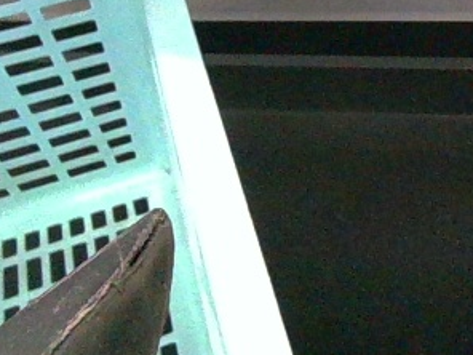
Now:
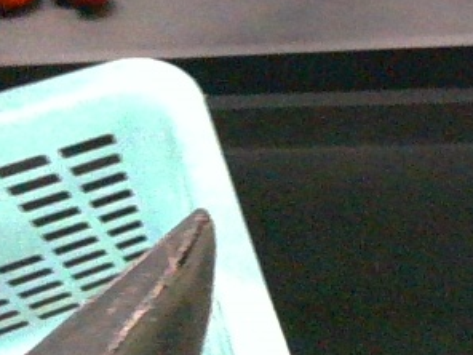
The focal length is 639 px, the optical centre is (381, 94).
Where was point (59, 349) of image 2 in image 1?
on the gripper
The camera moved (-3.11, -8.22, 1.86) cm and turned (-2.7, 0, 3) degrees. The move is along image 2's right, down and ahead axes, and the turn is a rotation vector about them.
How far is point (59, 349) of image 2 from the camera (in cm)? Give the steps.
Same point in image 1: it moves with the camera, so can't triangulate
Depth by eye ≈ 6.7 cm
